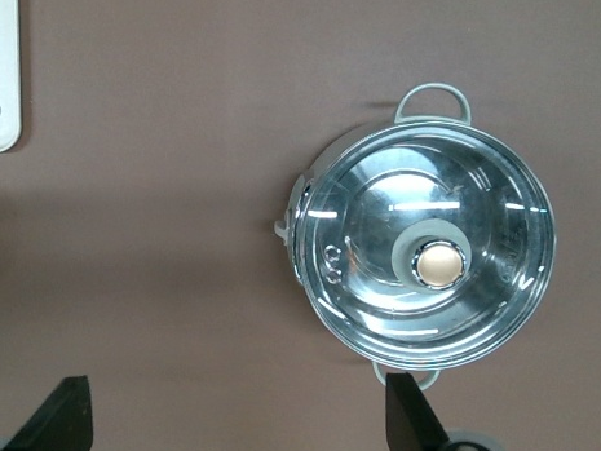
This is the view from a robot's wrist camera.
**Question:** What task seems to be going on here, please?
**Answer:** Possibly reaching for the cookware

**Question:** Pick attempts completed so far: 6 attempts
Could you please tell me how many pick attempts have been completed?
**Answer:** 6 attempts

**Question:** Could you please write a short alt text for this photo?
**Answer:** A round cookware item with a clear lid sits on a brown surface, seen from above near dark gripper fingers.

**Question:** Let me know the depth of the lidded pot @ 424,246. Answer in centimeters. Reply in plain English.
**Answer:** The depth is 43.3 centimetres.

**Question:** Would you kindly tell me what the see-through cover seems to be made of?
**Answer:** It seems to be made of clear glass or plastic.

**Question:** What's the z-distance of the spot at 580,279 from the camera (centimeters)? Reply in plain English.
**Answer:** 62.6 centimetres from the camera.

